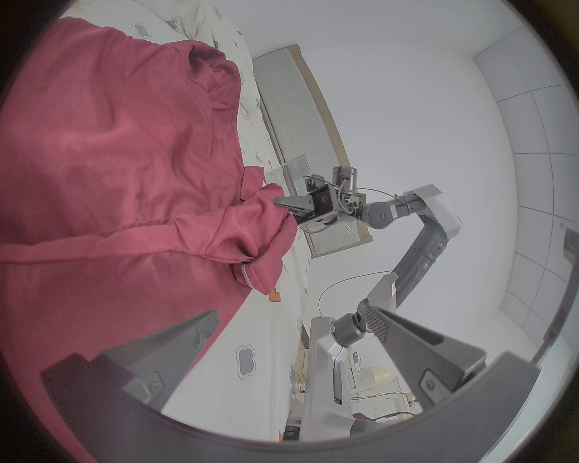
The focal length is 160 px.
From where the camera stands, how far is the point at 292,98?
2.617ft

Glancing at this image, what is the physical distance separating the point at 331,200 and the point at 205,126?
0.232 meters

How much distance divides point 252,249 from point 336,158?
88.7cm

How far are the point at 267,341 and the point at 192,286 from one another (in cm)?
17.1

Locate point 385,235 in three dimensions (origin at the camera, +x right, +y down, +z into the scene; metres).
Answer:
(0.630, 0.026, 0.925)

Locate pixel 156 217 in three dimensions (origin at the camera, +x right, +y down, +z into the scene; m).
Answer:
(-0.109, -0.012, 0.105)

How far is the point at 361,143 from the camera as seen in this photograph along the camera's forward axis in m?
0.888

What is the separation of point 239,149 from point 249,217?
223mm

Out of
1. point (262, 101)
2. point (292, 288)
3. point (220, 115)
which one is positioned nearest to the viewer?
point (220, 115)

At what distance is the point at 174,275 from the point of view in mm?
110

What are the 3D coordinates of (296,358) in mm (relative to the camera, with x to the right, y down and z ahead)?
(18, 300, 305)

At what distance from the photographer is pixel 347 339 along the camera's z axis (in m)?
0.345

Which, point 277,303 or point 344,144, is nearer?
point 277,303

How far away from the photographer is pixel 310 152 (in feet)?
2.851

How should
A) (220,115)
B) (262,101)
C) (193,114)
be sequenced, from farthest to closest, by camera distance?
1. (262,101)
2. (220,115)
3. (193,114)

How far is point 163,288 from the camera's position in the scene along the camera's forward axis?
96mm

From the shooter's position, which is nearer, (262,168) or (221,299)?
(221,299)

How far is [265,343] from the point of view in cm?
21.5

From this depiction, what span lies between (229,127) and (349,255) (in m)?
0.885

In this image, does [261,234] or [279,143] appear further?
[279,143]

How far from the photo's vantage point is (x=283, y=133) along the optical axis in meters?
0.857

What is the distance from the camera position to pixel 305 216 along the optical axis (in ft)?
0.932

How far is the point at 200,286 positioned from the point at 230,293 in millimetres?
45
